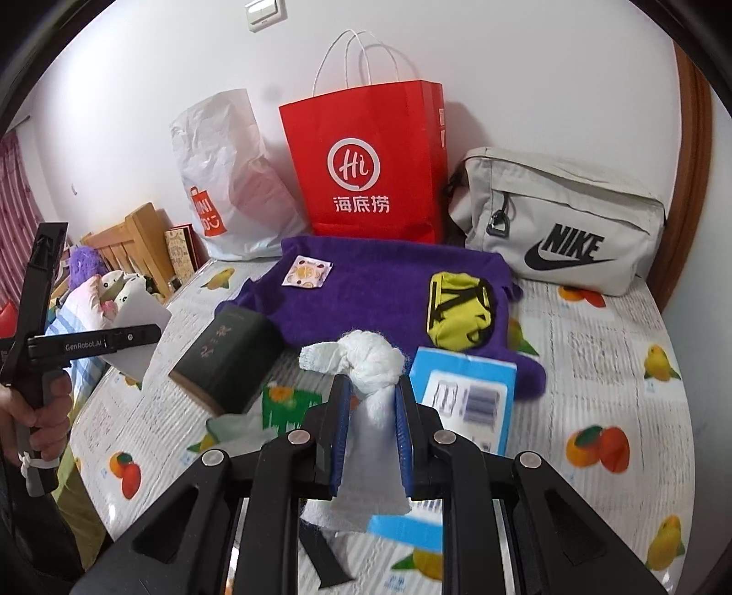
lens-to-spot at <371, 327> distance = 343 millimeters
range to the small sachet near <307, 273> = 429 millimeters
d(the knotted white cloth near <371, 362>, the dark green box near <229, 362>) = 202 millimeters
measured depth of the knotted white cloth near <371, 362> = 121 millimeters
